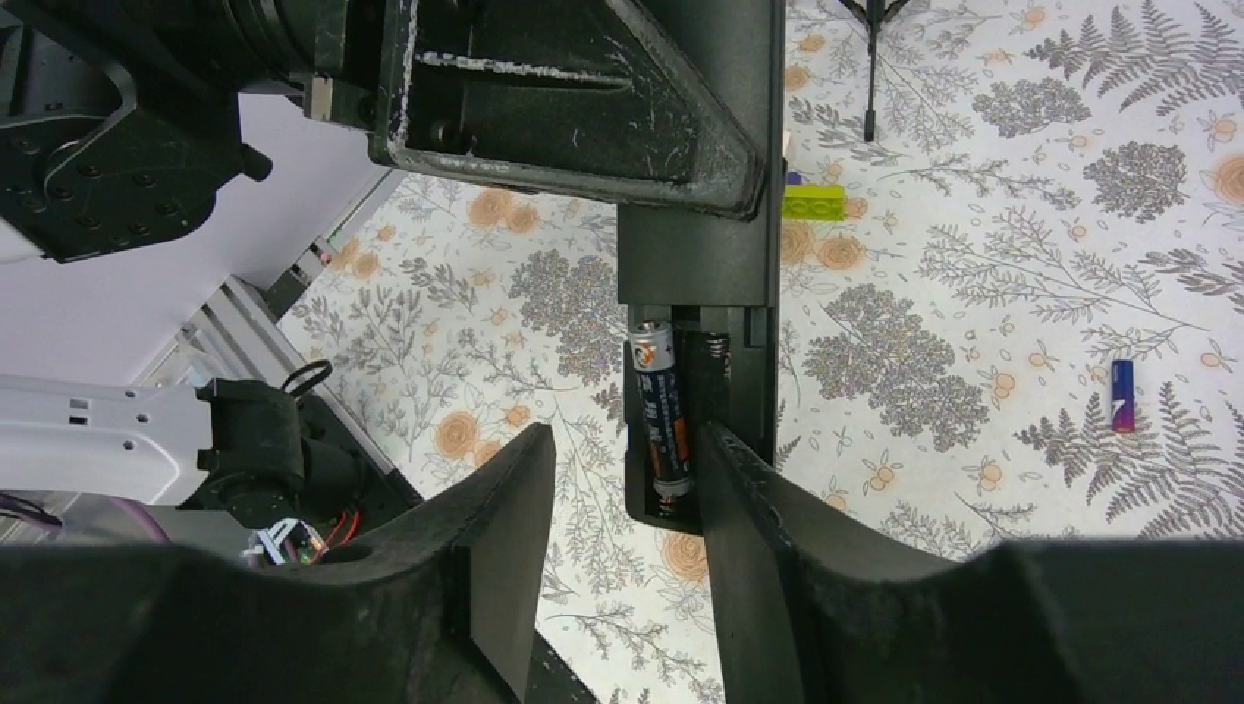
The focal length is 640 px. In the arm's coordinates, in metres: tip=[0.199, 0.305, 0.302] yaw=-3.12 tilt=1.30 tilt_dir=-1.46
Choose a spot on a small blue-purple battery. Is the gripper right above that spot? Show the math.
Small blue-purple battery: at (1121, 370)
Going straight down, the gripper lands at: (632, 443)
Gap right in the picture ≈ 0.213 m
Gap up in the picture ≈ 0.099 m
Picture right, in the arm's axes = (cos(yaw), sin(yaw)) = (cos(-3.12), sin(-3.12)) = (-1.000, -0.022)
Picture up, in the arm's axes = (-sin(yaw), cos(yaw)) = (0.022, -1.000)
Move = gap right × picture right + gap up × picture up = 0.213 × (-1.000, -0.022) + 0.099 × (0.022, -1.000) = (-0.211, -0.104) m
New position = tip + move = (0.199, 0.305) + (-0.211, -0.104) = (-0.012, 0.201) m
Distance to move = √((-0.211)² + (-0.104)²) = 0.235 m
Lined up (within 0.02 m)? 0.235 ≥ 0.02, so no
